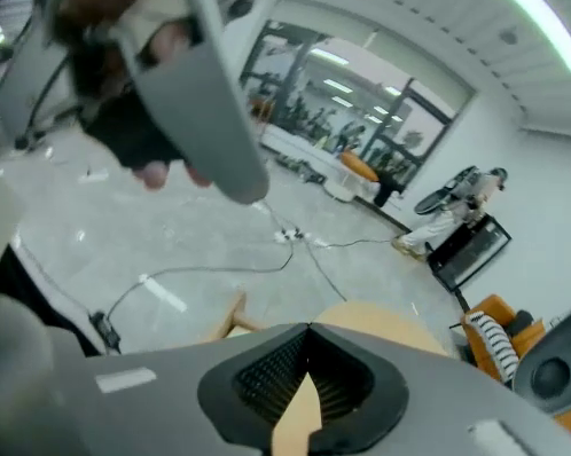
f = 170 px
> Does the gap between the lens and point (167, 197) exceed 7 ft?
No.
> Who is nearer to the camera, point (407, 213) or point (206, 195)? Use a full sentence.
Between point (206, 195) and point (407, 213), the nearer to the camera turns out to be point (206, 195).
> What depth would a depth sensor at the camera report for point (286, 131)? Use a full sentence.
From the lens, point (286, 131) is about 8.7 ft away.
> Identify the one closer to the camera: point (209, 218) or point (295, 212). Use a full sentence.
Between point (209, 218) and point (295, 212), the one that comes first in depth is point (209, 218).
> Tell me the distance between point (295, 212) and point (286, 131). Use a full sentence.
The actual distance between point (295, 212) and point (286, 131) is close to 5.9 ft.
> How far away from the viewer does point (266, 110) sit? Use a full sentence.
From where the picture was taken, point (266, 110) is about 8.5 ft away.
